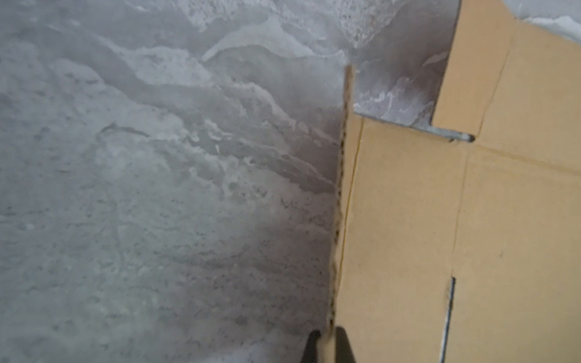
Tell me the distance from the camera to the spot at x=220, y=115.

Depth: 10.5 centimeters.

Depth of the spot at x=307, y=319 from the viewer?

Somewhere near 11.2 centimeters.

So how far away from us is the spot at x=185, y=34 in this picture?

Roughly 10.2 centimeters.

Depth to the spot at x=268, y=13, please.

It's roughly 10.6 centimeters from the lens.

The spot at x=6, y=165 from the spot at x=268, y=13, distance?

The distance is about 9.0 centimeters.

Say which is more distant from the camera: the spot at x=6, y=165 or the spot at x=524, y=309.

My answer is the spot at x=524, y=309.

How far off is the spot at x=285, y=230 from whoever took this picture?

The depth is 11.0 centimeters.

